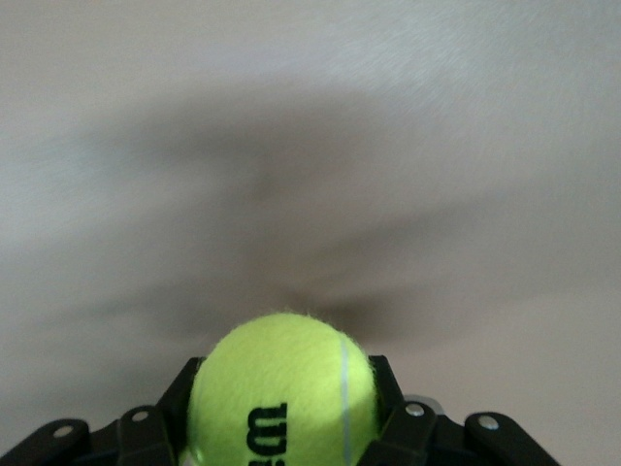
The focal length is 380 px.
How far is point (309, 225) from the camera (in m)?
0.173
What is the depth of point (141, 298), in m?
0.189
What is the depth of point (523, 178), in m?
0.163
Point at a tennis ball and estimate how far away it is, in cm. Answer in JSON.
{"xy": [283, 395], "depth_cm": 11.2}
